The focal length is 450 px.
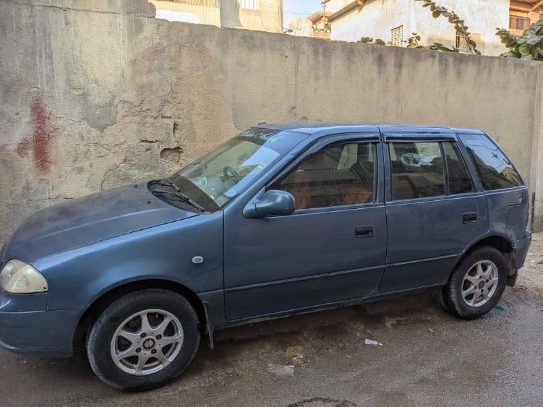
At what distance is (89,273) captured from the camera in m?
2.61

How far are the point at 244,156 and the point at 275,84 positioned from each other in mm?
2647

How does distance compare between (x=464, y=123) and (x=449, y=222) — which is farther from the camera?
(x=464, y=123)

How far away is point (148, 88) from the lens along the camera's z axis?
5.27 meters

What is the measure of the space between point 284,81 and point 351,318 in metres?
3.30

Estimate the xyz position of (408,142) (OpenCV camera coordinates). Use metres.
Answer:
(1.12, -0.50, 3.70)

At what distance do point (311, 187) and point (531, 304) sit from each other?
9.51 ft

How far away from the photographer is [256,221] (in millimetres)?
2996

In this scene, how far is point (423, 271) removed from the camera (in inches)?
145

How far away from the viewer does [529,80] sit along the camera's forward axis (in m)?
7.72

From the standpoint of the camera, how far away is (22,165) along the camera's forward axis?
4930 mm

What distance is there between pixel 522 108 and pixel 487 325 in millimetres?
5170

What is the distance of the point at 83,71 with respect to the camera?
16.4 ft

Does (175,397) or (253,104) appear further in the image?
(253,104)

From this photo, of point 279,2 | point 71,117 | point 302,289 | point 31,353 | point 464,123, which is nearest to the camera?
point 31,353

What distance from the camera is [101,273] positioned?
262cm

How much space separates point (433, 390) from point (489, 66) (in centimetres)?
613

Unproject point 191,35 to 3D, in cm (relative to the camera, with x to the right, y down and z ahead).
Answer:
(-96, -202, 540)

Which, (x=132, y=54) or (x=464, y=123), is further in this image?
(x=464, y=123)

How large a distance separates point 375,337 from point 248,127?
3152mm

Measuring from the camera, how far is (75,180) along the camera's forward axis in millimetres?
5145

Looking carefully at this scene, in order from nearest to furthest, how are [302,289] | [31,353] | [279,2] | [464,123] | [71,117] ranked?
[31,353] < [302,289] < [71,117] < [464,123] < [279,2]

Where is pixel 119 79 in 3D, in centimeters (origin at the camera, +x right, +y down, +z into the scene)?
(-174, -142, 514)
